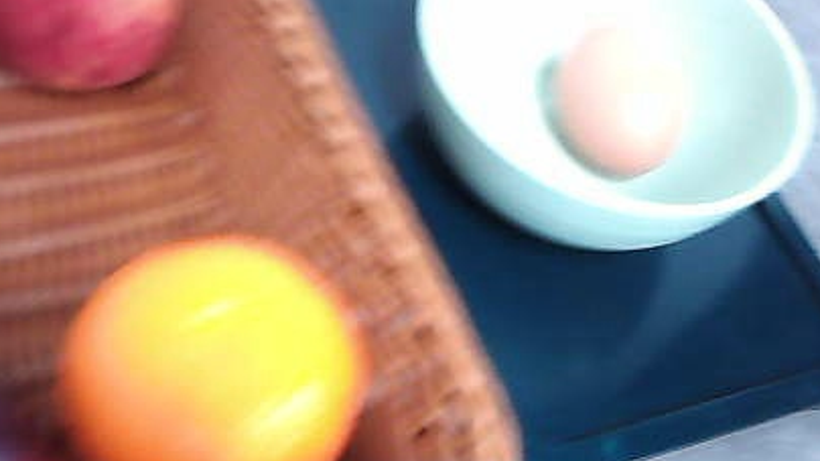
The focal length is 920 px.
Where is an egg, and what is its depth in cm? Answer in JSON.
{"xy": [620, 84], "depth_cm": 34.8}
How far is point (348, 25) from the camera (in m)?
0.378
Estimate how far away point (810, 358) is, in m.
0.349
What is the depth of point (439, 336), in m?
0.247
